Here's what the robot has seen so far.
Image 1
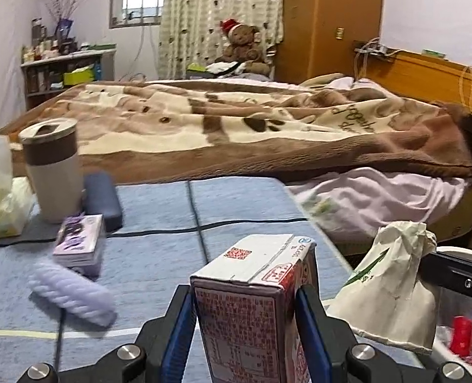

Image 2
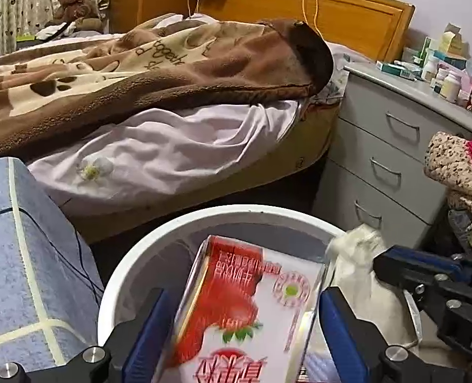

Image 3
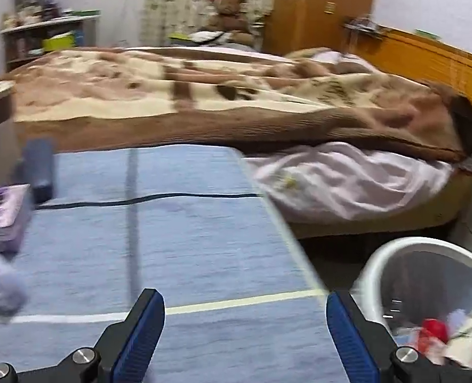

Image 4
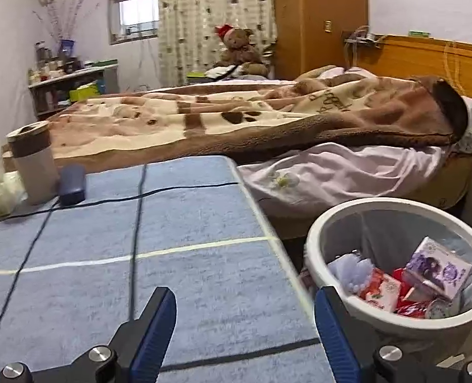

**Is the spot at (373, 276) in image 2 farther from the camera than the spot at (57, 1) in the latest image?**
nope

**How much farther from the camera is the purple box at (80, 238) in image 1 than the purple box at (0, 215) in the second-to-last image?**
2.7 inches

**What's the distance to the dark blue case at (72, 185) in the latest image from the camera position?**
18.9 inches

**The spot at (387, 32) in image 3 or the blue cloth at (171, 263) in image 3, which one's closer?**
the blue cloth at (171, 263) in image 3

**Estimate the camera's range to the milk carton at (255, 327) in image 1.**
3.9 inches

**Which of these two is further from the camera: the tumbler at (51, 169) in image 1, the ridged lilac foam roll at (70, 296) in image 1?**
the tumbler

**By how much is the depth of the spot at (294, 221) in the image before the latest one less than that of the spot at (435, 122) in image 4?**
6.5 inches

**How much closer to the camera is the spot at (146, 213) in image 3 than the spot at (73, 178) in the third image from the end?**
5.5 inches

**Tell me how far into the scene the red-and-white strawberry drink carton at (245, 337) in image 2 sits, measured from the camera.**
4.0 inches

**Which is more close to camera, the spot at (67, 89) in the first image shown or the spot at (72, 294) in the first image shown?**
the spot at (72, 294) in the first image shown

